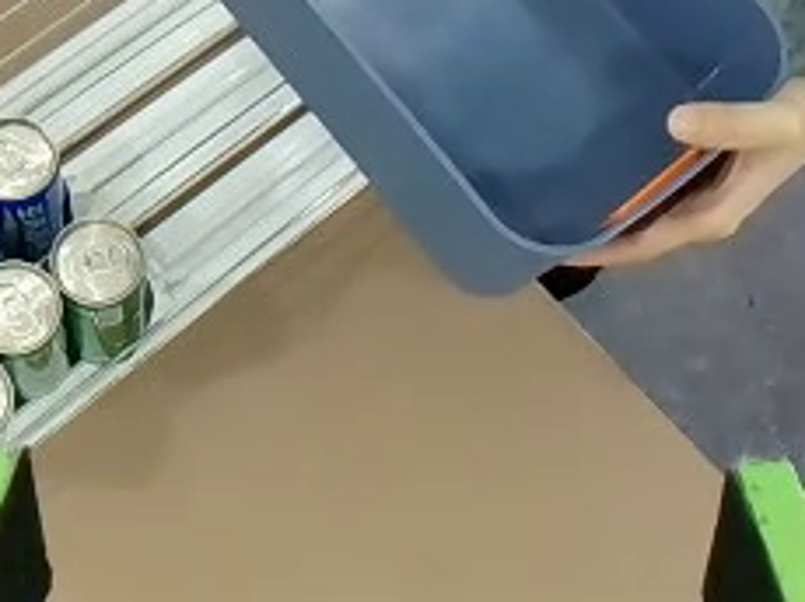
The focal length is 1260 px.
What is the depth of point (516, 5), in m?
0.698
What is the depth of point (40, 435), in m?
0.759
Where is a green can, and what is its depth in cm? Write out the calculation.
Pixel: (96, 260)
Endpoints: (63, 300), (148, 278)
Apparent size = sqrt((148 - 63)^2 + (300 - 278)^2) = 88 px
Actual size: about 4.8 cm
Depth = focal length * actual size / apparent size = 1260 * 4.8 / 88 = 68.7 cm
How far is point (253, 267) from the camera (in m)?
0.825
